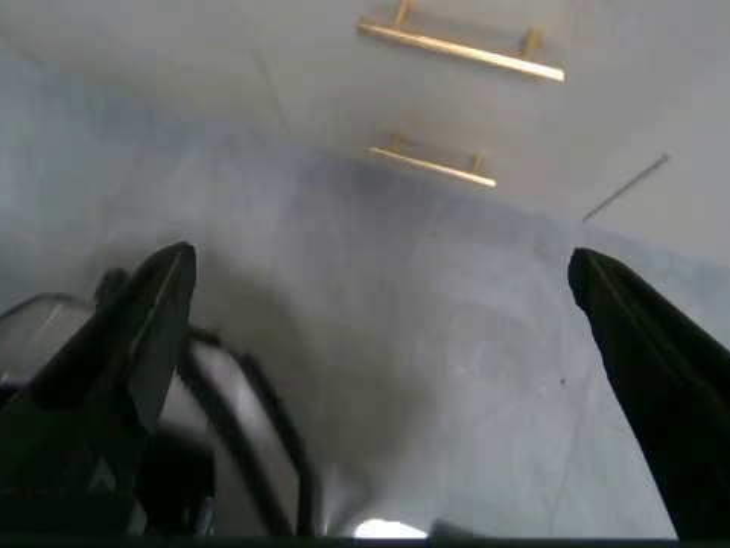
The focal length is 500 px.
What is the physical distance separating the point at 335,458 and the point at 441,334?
0.756 ft

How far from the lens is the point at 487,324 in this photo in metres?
0.674

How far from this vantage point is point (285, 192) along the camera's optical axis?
0.716 meters

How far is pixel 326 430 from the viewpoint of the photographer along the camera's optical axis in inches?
27.42

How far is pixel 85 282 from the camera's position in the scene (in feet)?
2.412

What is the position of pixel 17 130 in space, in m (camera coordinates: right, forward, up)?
(-0.544, 0.754, 0.225)

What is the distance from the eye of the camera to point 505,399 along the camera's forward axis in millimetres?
663

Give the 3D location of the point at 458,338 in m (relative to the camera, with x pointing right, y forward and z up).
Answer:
(0.125, 0.674, -0.087)

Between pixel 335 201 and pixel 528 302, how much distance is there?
300mm

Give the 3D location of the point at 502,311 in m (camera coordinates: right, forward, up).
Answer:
(0.185, 0.676, -0.050)

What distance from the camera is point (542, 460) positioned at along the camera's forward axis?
0.675 meters

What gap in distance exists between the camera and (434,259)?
69.1 centimetres

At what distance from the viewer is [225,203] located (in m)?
0.722

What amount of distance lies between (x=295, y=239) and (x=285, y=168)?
4.25 inches

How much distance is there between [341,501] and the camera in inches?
27.40

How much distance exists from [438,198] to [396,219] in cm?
6.6

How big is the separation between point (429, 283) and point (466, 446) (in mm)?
226

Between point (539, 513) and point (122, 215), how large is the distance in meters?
0.725
